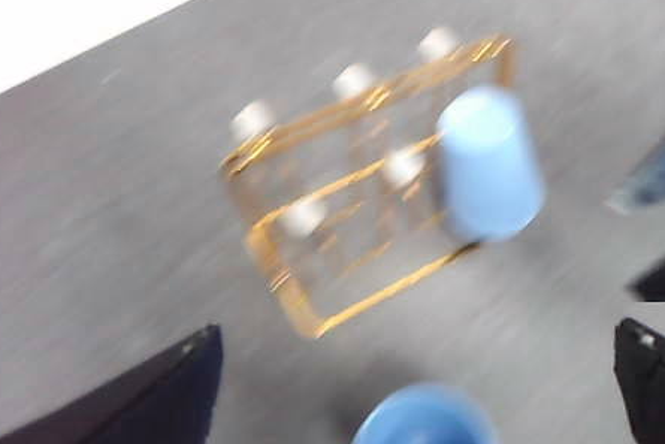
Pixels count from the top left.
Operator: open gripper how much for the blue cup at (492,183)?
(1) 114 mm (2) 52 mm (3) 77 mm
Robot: (3) 77 mm
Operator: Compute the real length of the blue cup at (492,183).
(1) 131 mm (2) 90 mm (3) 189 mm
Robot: (1) 131 mm
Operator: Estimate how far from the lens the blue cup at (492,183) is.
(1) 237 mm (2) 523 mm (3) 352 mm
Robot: (2) 523 mm
